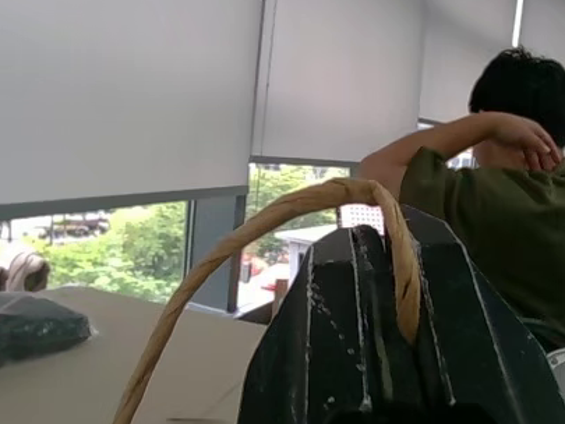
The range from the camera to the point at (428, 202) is 34.4 in.
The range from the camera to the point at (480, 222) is 34.4 in.
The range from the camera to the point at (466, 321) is 2.4 in.
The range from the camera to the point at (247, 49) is 60.0 in.
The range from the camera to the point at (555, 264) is 33.9 in.
